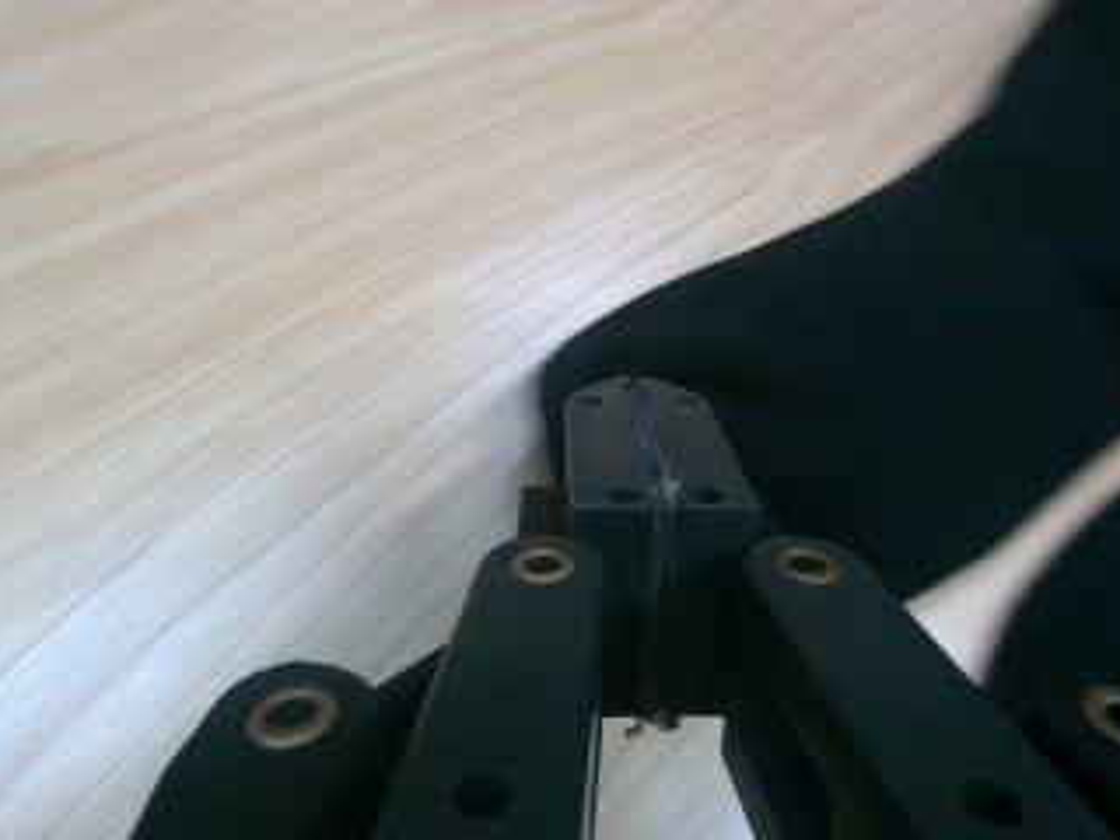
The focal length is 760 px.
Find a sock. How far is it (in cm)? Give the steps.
Position in the image: (922, 348)
Endpoints: (868, 196), (1062, 479)
Apparent span = √((1062 − 868)² + (479 − 196)²) = 343 px
Actual span ≈ 8.0 cm
Depth = focal length × actual span / apparent span = 760 × 8.0 / 343 = 17.7 cm
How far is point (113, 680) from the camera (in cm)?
11.8
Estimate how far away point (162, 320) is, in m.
0.150
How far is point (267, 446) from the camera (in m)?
0.140
